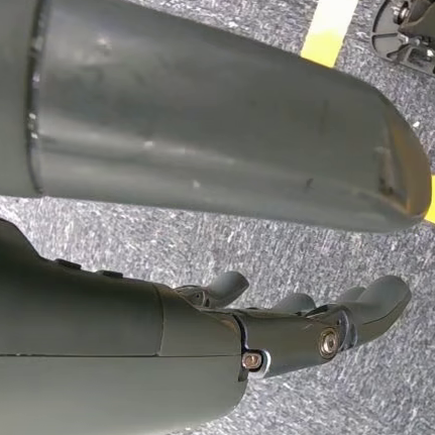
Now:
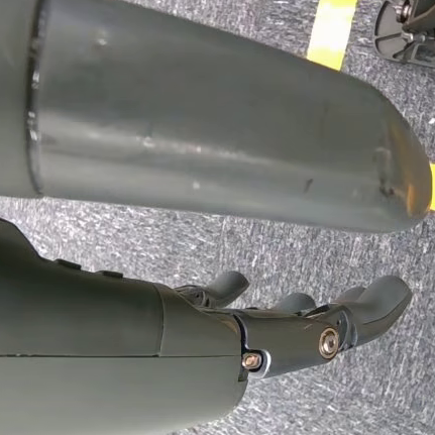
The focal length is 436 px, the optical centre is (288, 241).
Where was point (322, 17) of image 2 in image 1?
[324, 5]
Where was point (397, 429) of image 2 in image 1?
[345, 412]
